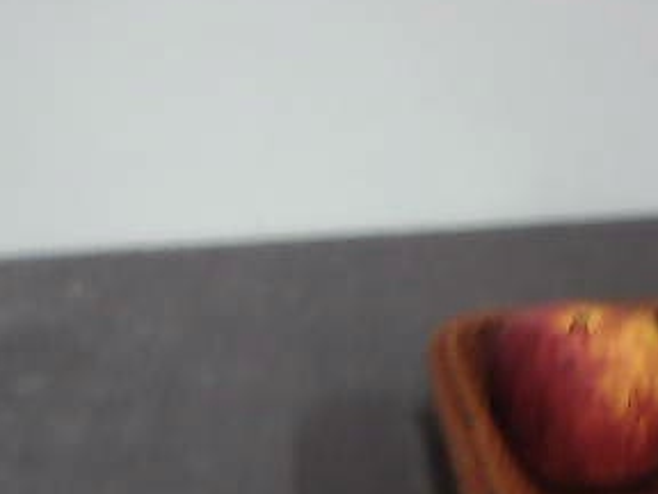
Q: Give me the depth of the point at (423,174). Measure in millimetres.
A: 755 millimetres, roughly.
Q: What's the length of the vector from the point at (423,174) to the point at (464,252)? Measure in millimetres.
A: approx 67 millimetres
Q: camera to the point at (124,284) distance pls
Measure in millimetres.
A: About 708 millimetres from the camera.
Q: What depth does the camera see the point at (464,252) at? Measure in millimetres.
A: That's 727 millimetres.
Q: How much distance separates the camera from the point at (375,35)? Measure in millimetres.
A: The point at (375,35) sits about 719 millimetres away.
